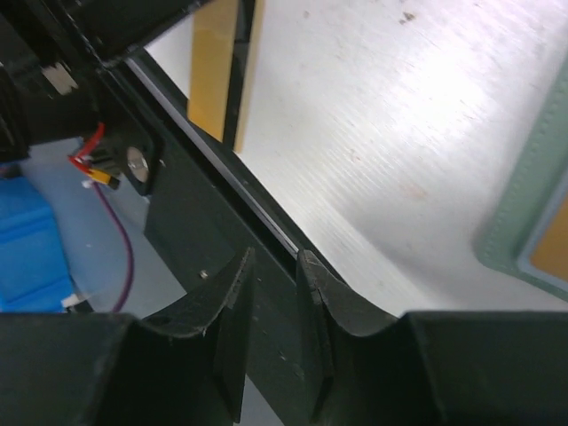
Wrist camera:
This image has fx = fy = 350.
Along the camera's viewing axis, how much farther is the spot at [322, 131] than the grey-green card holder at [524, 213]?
50 millimeters
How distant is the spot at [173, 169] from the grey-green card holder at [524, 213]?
228 millimeters
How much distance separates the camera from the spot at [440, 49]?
121 millimeters
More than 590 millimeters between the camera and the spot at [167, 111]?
No
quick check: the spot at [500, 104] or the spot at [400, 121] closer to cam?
The spot at [500, 104]
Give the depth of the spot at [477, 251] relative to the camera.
137 millimeters
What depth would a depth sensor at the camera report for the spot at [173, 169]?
270 millimeters
